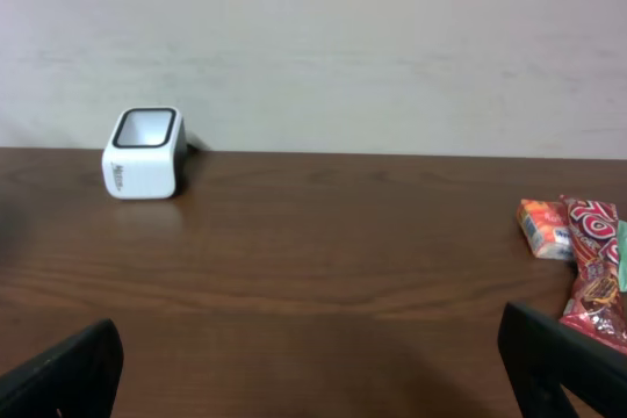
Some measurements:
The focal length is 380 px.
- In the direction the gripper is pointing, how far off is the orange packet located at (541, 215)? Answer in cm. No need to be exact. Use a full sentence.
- Ignoring sideways offset, the orange packet located at (541, 215) is ahead of the fingertips along the gripper's pointing direction by 30 centimeters.
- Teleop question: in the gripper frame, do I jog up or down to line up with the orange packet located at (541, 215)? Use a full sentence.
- In the gripper's frame, the vertical direction toward the orange packet located at (541, 215) is down.
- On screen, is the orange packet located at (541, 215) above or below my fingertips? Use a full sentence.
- In the picture, the orange packet located at (541, 215) is above the fingertips.
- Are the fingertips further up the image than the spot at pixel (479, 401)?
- Yes.
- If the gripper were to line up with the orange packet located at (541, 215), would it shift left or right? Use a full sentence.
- Relative to the end effector, the orange packet located at (541, 215) falls on the right.
